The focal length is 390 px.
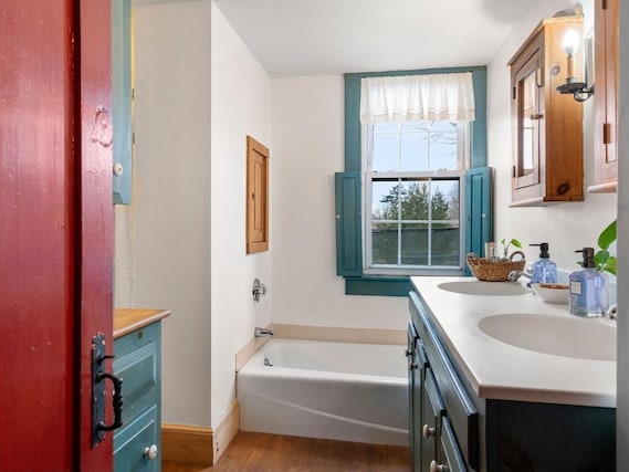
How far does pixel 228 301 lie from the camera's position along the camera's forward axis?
2297 mm

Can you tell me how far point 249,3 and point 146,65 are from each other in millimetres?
634

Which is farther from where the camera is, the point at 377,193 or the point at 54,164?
the point at 377,193

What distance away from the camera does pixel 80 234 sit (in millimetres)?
683

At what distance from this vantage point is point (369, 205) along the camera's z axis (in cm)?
312

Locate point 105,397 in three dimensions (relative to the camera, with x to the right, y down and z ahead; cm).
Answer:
(-41, 31, 76)

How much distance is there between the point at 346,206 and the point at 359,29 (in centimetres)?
120

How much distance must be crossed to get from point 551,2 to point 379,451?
2396 millimetres

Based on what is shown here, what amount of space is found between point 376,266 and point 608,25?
2277mm

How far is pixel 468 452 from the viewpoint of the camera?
2.46 feet

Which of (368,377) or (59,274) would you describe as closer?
(59,274)

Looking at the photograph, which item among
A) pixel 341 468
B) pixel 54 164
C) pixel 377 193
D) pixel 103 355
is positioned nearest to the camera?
pixel 54 164

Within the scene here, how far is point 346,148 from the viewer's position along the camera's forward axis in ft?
9.97

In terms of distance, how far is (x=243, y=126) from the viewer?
254 centimetres

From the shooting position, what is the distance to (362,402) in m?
2.27

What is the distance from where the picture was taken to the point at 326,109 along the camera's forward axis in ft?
10.0

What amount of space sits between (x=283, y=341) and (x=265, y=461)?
103 centimetres

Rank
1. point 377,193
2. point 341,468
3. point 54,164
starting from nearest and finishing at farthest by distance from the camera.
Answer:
point 54,164 < point 341,468 < point 377,193

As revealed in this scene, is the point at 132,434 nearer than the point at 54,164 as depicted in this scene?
No

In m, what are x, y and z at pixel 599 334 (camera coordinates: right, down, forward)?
(0.76, 0.26, 1.06)

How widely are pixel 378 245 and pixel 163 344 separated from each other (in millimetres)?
1758

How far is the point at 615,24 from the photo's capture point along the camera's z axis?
3.28 ft

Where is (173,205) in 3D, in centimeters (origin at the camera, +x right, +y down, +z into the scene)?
(-75, -16, 207)
